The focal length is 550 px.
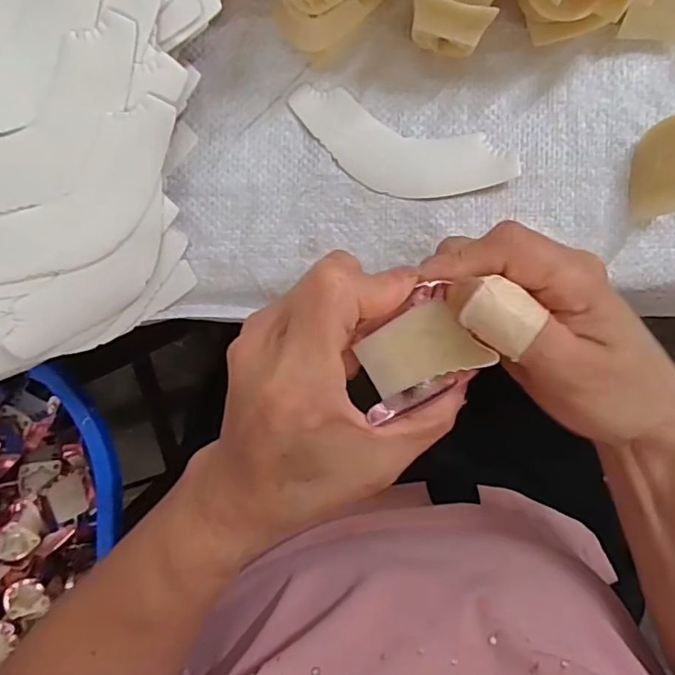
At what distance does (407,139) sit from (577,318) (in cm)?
13.5

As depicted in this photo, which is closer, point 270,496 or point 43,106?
point 270,496

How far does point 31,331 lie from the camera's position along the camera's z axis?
0.273m

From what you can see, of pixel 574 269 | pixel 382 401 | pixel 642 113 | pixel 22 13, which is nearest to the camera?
pixel 574 269

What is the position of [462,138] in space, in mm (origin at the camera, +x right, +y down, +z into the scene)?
(64, -101, 271)

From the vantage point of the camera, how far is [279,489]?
0.656ft

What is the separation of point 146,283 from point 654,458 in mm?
242

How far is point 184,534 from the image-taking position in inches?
8.82

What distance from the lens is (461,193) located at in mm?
272

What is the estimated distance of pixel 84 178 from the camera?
0.818ft

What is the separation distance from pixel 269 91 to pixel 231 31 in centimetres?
3.7

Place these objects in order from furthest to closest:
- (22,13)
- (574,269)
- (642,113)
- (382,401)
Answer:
(642,113) > (22,13) > (382,401) > (574,269)

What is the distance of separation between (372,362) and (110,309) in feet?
0.482

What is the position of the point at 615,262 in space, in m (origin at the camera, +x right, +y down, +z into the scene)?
(0.141, -0.038, 0.270)

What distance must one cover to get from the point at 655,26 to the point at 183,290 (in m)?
0.266

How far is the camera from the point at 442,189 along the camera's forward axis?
271mm

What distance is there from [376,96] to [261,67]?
6.0 cm

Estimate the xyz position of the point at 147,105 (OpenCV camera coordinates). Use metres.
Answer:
(-0.083, -0.102, 0.242)

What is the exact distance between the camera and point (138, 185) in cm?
25.6

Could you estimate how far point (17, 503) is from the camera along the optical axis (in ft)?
1.500

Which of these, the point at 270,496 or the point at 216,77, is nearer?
the point at 270,496

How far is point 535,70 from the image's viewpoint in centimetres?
26.7

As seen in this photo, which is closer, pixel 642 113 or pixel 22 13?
pixel 22 13
